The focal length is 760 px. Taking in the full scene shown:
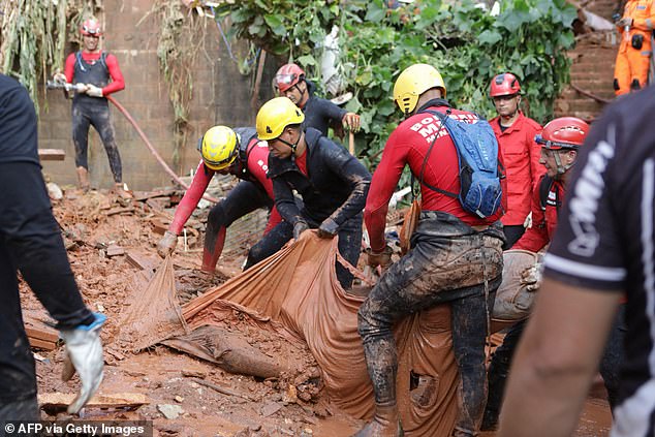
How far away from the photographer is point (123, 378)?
15.6 feet

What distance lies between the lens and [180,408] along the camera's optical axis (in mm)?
4457

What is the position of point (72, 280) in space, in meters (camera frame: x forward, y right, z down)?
(2.57, -0.86, 0.21)

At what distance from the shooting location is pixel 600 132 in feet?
4.85

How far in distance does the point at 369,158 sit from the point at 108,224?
3.38m

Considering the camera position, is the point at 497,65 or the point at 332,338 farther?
the point at 497,65

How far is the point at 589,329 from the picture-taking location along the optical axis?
1.45 meters

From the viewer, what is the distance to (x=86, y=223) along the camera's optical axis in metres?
9.30

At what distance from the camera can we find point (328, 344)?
16.8 feet

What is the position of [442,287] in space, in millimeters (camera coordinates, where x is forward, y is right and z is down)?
(4309, 649, 390)

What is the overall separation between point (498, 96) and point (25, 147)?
523 centimetres

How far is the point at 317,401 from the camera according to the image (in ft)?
16.8

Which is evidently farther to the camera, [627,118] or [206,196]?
[206,196]

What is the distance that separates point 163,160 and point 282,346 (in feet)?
23.8

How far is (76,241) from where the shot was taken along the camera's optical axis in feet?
25.8

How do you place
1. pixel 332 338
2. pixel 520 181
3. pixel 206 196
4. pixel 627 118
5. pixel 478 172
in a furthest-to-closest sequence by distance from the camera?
pixel 206 196 > pixel 520 181 > pixel 332 338 > pixel 478 172 > pixel 627 118

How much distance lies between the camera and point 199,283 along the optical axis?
6.69m

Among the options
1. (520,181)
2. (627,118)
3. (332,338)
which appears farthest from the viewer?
(520,181)

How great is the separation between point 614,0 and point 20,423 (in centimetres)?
1374

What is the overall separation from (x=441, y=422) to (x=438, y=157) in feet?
5.42

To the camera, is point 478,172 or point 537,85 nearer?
point 478,172

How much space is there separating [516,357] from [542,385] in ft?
0.30

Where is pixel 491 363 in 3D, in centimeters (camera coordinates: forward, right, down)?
(501, 107, 95)
